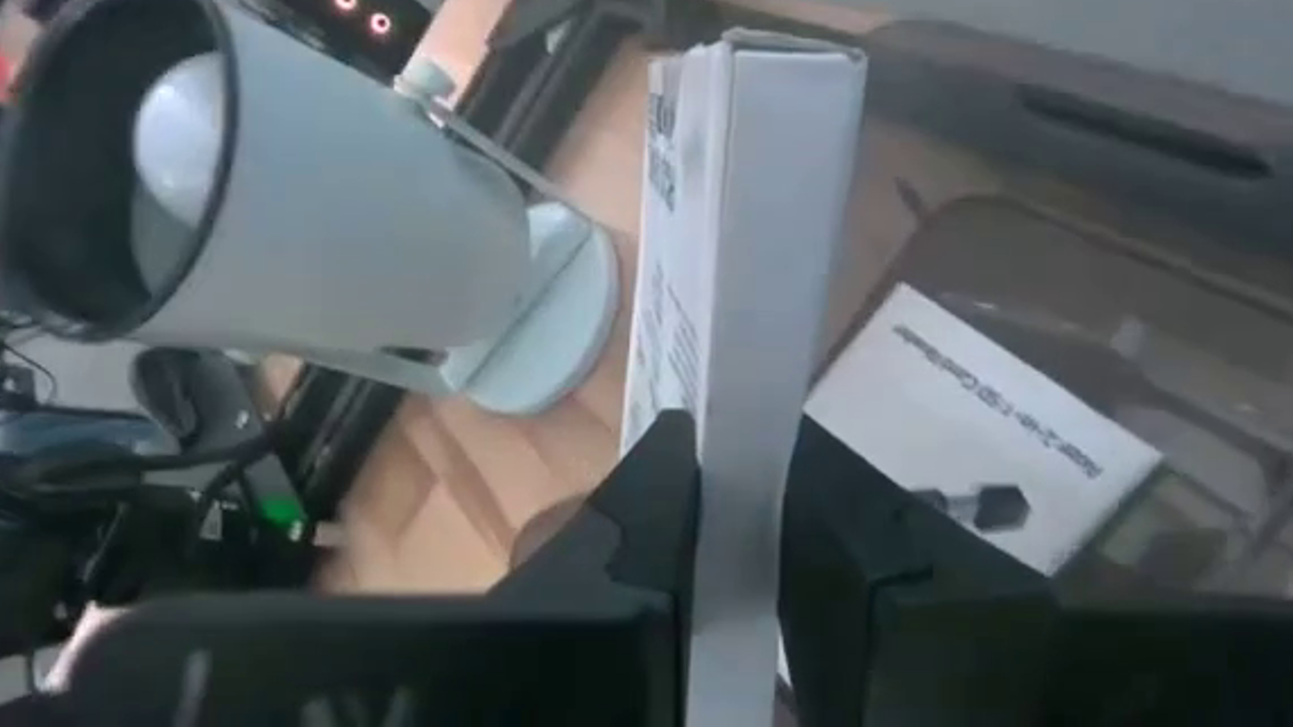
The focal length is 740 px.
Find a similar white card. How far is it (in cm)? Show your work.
Location: (983, 435)
Opposite edges: (850, 350), (1106, 518)
Size in the image = sqrt((1106 - 850)**2 + (518 - 350)**2) = 306 px
Actual size ~ 8.4 cm
Depth = focal length * actual size / size in the image = 740 * 8.4 / 306 = 20.3 cm
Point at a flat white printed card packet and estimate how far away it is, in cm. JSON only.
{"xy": [743, 343], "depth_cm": 7.7}
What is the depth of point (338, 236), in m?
0.23
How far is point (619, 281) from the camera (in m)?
0.33
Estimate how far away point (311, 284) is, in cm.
22.5
